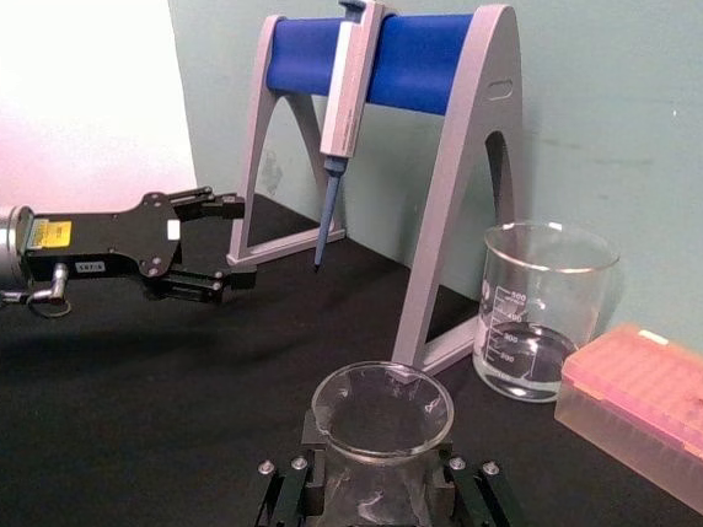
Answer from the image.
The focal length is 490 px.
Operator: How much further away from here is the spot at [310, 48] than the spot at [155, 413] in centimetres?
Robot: 10.4
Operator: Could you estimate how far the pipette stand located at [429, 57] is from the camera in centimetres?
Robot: 35.4
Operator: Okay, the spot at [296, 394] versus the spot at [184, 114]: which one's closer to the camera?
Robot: spot at [296, 394]
